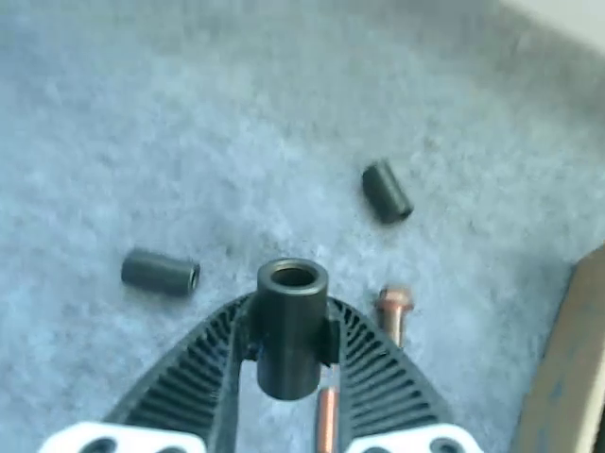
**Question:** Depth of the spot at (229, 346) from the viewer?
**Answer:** About 100 mm

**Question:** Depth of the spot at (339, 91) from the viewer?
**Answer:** About 296 mm

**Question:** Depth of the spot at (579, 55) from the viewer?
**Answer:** About 344 mm

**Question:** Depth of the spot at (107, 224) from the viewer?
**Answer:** About 231 mm

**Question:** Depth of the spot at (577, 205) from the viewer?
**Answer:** About 274 mm

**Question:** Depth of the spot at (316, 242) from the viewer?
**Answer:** About 240 mm

